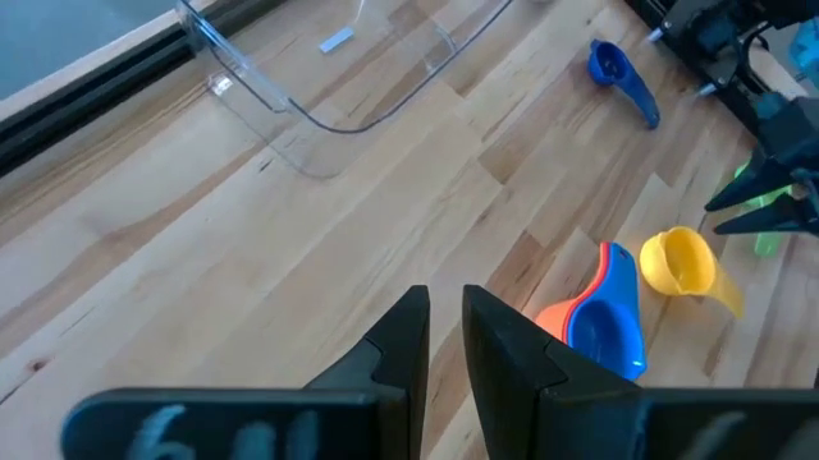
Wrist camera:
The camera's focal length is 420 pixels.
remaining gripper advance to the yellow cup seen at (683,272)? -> 31.1 centimetres
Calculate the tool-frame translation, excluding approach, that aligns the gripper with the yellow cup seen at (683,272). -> 28.5 centimetres right; 13.8 centimetres down
